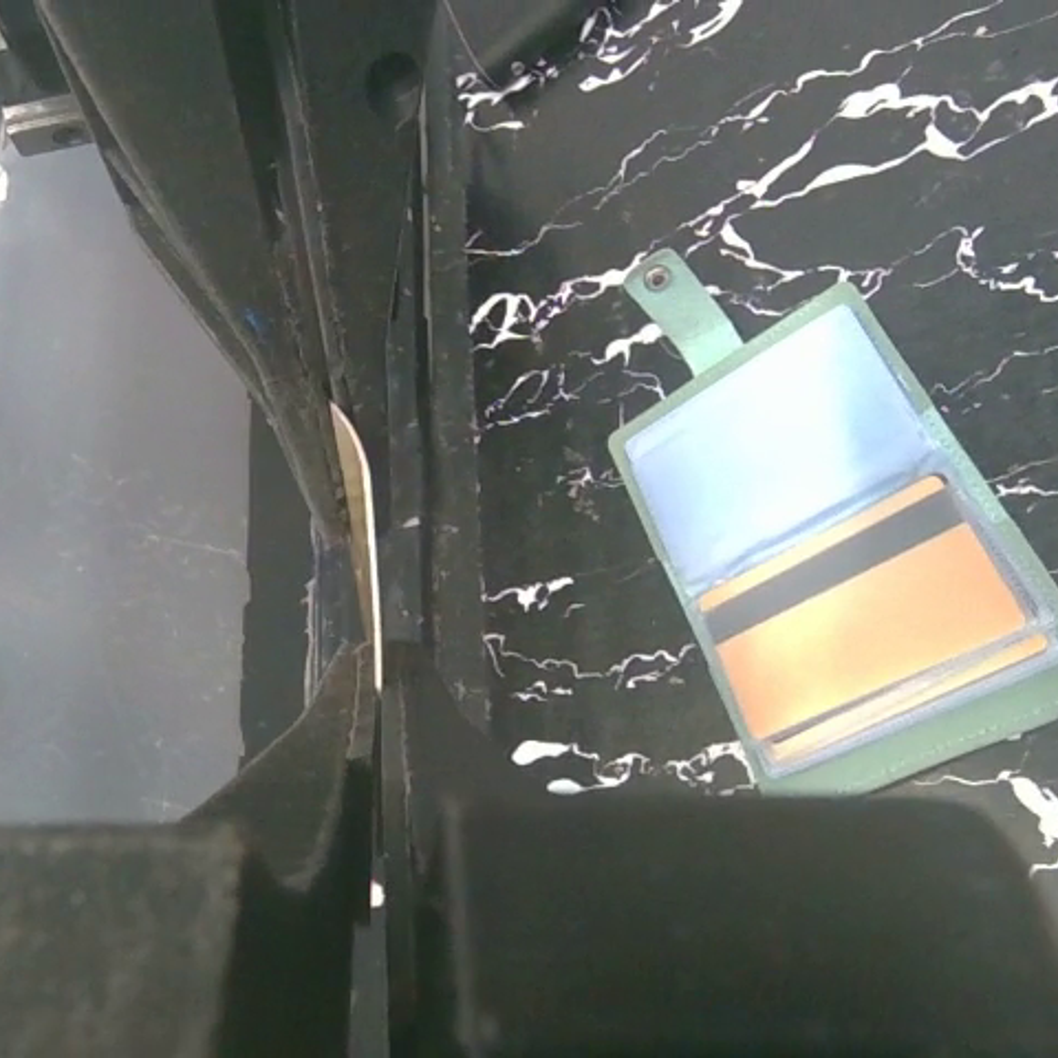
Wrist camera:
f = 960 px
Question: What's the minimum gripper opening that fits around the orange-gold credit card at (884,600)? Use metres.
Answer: 0.053 metres

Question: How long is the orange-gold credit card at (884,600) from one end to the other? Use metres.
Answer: 0.084 metres

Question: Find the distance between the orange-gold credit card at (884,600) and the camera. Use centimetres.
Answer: 29.2 centimetres

